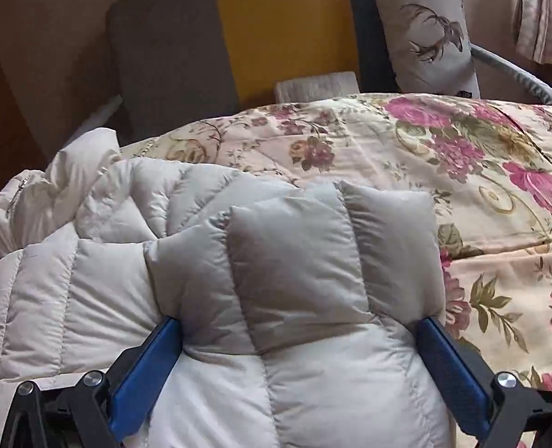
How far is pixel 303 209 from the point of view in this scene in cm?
10.6

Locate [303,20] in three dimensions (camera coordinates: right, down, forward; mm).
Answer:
(66, -596, 662)

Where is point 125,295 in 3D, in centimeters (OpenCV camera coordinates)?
(-7.1, 3.2, 11.6)

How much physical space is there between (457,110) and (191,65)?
29.79 inches

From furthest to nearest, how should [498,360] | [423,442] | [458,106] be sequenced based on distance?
[458,106], [498,360], [423,442]

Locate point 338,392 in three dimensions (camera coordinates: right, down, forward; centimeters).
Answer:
(2.0, 5.6, 8.1)

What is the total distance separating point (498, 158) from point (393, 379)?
0.209m

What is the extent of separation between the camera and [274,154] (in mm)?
223

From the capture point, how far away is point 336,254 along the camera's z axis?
0.101 meters

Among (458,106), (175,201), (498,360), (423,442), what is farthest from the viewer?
(458,106)

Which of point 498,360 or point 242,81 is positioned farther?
point 242,81

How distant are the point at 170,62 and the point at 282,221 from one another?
2.804 ft

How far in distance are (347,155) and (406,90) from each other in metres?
0.654

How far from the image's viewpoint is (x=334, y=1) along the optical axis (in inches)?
24.67

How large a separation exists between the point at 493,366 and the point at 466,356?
0.150 feet

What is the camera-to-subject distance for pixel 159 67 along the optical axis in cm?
72.3

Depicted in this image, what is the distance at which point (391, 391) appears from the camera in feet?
0.258

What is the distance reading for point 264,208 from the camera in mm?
108

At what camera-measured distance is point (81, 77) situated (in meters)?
0.887

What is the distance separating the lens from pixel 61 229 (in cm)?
16.5

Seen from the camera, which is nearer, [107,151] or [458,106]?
[107,151]

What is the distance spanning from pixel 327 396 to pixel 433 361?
0.134ft
